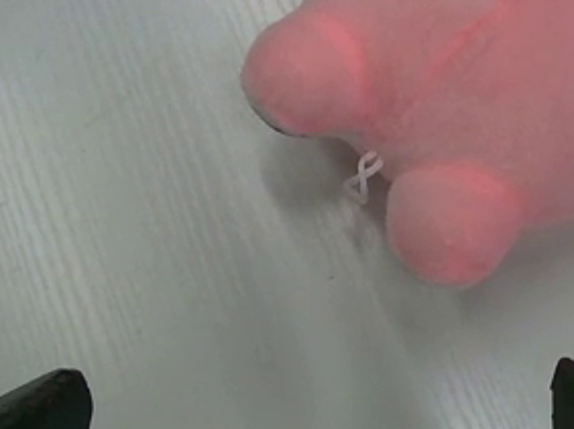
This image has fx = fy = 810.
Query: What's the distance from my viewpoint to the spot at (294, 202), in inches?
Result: about 11.5 in
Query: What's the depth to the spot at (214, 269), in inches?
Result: about 11.4 in
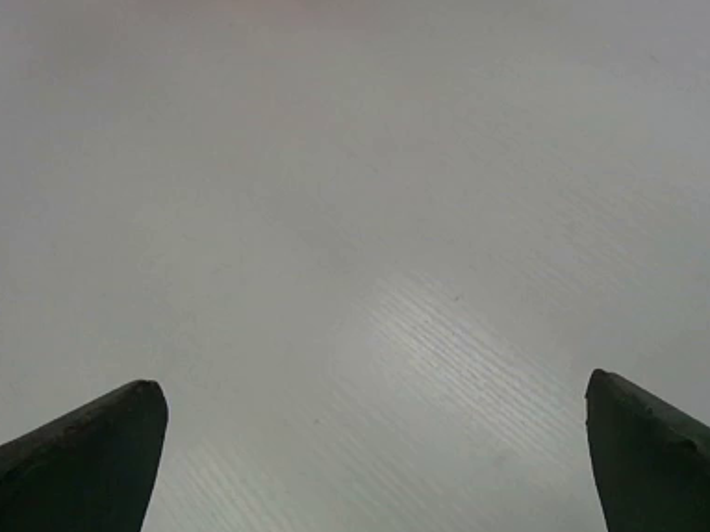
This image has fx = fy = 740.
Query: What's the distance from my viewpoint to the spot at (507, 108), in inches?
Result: about 15.9 in
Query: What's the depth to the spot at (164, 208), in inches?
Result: about 18.3 in
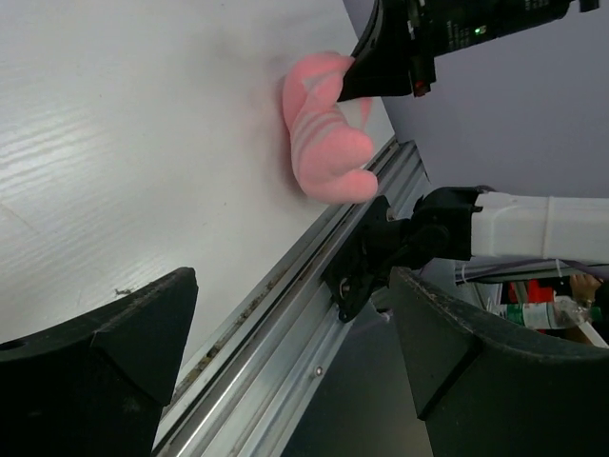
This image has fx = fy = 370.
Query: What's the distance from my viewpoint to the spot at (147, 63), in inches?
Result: about 11.4 in
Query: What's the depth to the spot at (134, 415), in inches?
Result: about 3.9 in
